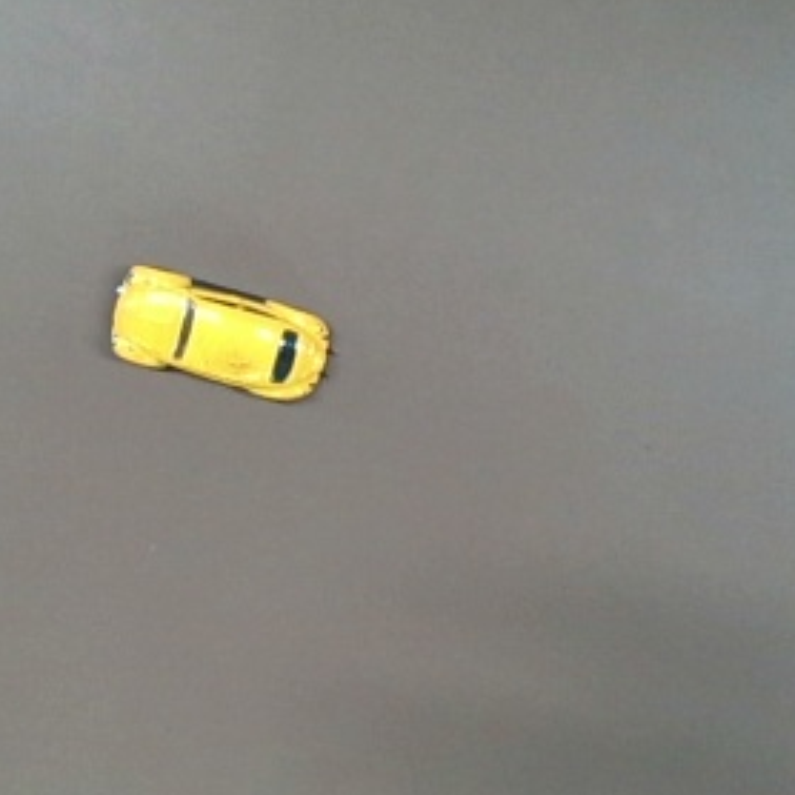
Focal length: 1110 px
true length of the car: 0.109 m
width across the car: 0.044 m
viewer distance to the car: 0.527 m
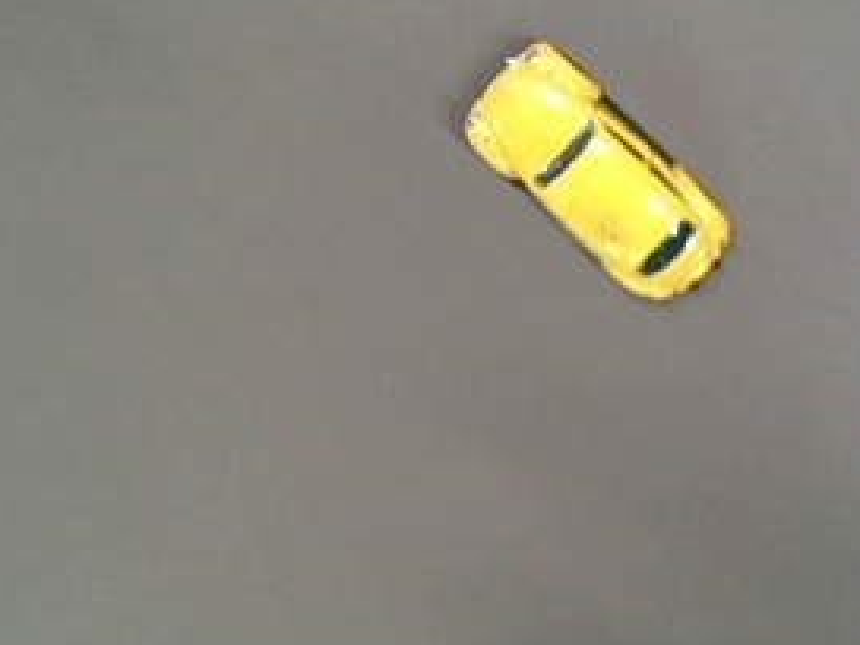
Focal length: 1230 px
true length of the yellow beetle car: 0.107 m
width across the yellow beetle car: 0.044 m
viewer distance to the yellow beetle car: 0.431 m
